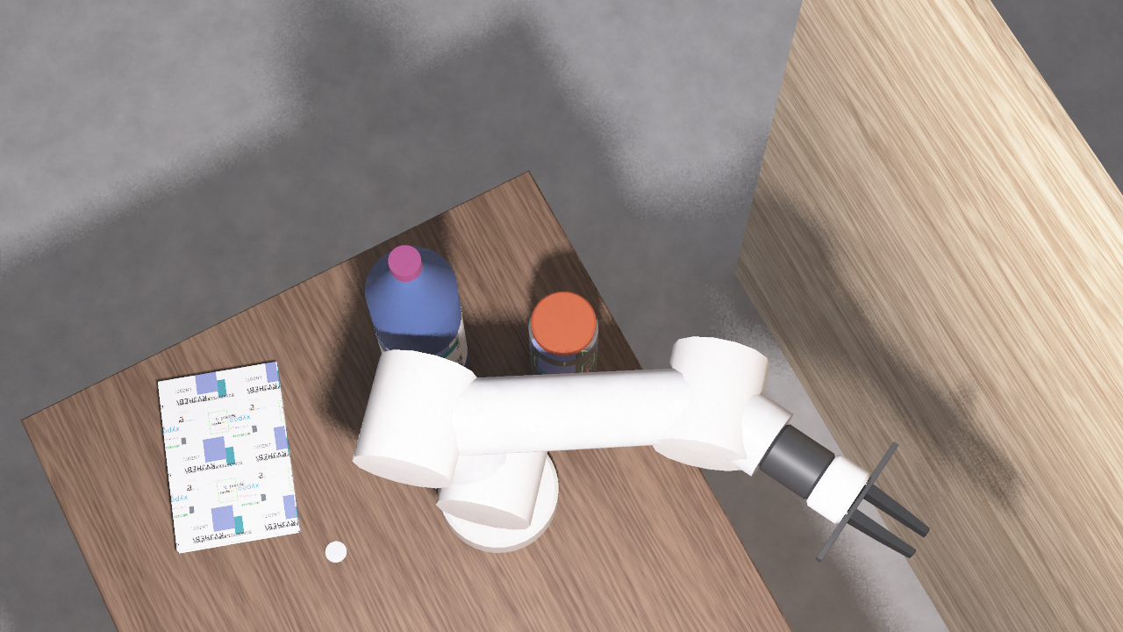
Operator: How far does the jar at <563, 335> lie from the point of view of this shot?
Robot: Roughly 1.86 m
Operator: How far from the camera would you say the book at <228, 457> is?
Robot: Roughly 1.96 m
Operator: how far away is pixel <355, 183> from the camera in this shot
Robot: Roughly 2.94 m
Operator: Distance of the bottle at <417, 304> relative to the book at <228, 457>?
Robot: Roughly 0.34 m
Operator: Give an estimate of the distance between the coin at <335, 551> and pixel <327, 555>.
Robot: Roughly 0.01 m
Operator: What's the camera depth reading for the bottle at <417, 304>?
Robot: Roughly 1.75 m
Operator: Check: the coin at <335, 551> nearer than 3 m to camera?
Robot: Yes
